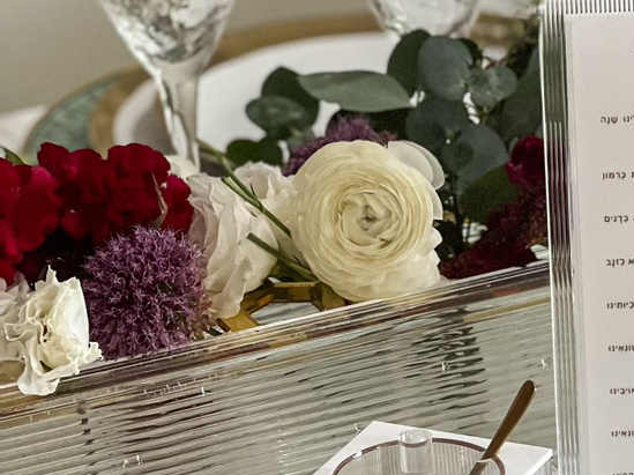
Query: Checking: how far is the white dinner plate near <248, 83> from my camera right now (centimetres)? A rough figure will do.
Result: about 106 cm
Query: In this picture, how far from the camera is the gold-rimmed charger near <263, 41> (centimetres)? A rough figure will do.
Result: about 113 cm
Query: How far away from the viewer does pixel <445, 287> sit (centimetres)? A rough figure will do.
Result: about 75 cm
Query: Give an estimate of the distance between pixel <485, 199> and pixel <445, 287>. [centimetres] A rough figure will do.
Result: about 4 cm
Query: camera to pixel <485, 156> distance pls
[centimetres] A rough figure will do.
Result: about 78 cm
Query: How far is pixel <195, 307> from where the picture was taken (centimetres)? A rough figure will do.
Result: about 73 cm
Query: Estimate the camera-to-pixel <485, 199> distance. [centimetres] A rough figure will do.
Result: about 77 cm
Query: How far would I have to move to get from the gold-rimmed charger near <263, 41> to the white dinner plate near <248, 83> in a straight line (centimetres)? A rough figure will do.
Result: about 8 cm
